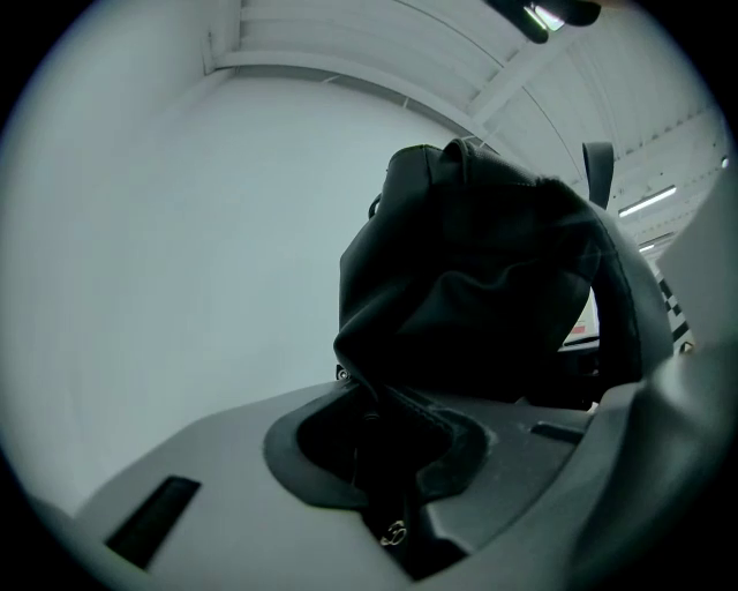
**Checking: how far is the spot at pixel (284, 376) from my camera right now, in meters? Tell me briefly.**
In camera coordinates, the spot at pixel (284, 376) has a depth of 0.41 meters.

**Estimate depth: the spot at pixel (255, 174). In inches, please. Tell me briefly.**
Looking through the camera, the spot at pixel (255, 174) is about 17 inches away.

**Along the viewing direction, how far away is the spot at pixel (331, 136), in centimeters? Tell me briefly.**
The depth of the spot at pixel (331, 136) is 58 centimeters.

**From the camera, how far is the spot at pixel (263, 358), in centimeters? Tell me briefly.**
The distance from the camera to the spot at pixel (263, 358) is 40 centimeters.

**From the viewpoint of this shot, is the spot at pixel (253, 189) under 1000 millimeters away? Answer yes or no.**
yes

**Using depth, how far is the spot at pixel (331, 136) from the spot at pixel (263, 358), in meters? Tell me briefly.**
From the spot at pixel (331, 136) to the spot at pixel (263, 358) it is 0.87 meters.

